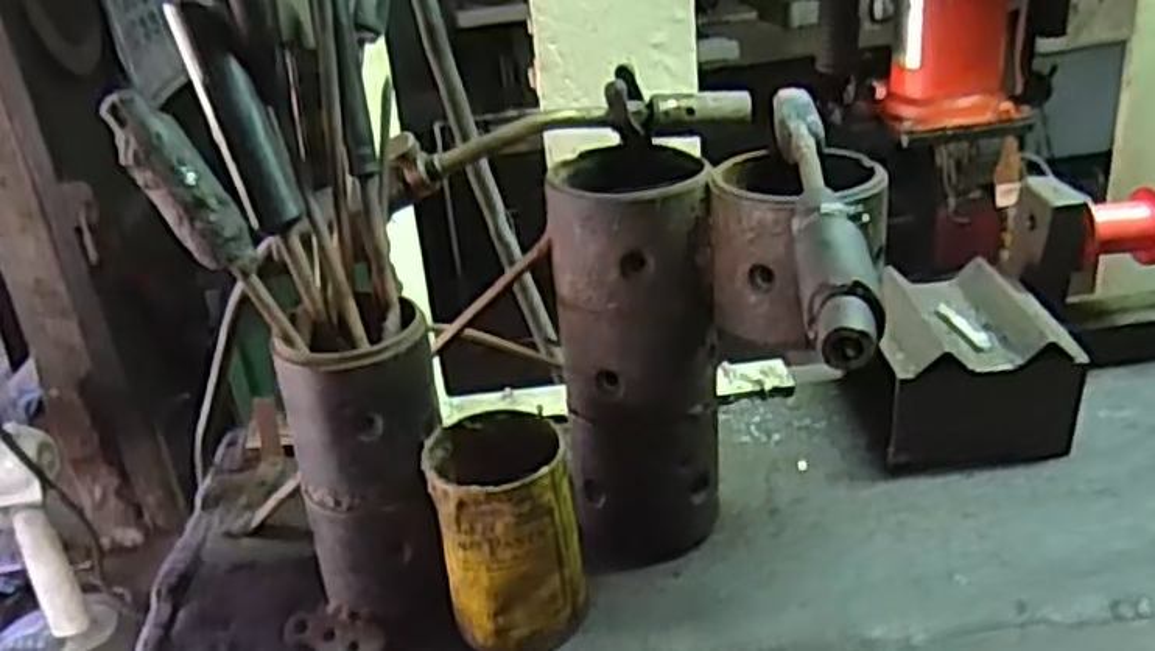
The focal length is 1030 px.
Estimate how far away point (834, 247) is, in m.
0.466
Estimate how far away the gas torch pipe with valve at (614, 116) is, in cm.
60.0
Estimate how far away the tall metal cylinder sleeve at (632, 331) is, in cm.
61.2
